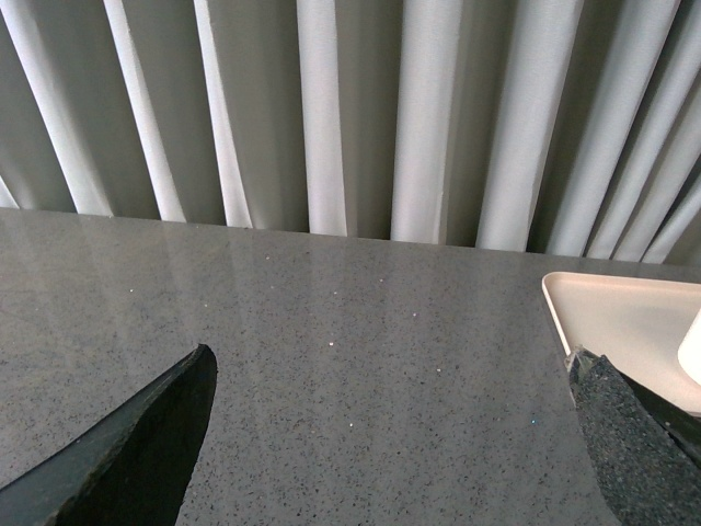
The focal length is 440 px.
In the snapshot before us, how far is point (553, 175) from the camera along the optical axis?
613 mm

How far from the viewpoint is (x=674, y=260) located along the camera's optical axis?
2.083 feet

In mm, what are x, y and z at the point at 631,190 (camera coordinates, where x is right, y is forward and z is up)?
(365, 561, 103)

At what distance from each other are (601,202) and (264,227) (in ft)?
1.638

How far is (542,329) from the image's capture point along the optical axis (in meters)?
0.496

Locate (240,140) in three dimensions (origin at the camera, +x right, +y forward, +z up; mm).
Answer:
(-152, 608, 180)

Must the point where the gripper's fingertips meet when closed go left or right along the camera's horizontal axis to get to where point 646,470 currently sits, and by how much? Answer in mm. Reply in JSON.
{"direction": "right", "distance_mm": 43}

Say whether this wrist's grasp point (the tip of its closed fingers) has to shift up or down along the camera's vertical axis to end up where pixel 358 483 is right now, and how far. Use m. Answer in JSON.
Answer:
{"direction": "down", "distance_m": 0.144}

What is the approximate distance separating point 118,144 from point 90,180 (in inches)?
2.93

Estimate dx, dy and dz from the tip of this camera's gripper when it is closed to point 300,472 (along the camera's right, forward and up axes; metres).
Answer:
(-0.048, 0.241, -0.138)

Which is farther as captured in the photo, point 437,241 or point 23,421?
point 437,241

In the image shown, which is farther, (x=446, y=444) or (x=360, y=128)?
(x=360, y=128)

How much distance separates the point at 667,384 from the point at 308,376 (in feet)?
1.166

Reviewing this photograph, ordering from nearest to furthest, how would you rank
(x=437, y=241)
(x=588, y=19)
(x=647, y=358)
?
(x=647, y=358), (x=588, y=19), (x=437, y=241)

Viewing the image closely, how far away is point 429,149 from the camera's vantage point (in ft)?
1.913

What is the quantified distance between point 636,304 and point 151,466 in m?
0.608

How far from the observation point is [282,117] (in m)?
0.626

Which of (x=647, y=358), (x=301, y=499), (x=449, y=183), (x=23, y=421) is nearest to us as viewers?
(x=301, y=499)

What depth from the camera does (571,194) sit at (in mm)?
601

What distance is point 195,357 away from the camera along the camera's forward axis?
0.092 metres

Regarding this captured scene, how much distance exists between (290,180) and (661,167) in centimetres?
50.6

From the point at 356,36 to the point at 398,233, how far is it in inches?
11.14

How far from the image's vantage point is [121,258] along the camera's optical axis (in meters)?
0.626

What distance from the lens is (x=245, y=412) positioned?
0.390 meters

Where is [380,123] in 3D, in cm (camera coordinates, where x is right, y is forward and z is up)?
(4.3, 61.0, 20.5)

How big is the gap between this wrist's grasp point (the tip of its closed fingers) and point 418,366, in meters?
0.356

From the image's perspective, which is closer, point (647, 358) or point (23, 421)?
point (23, 421)
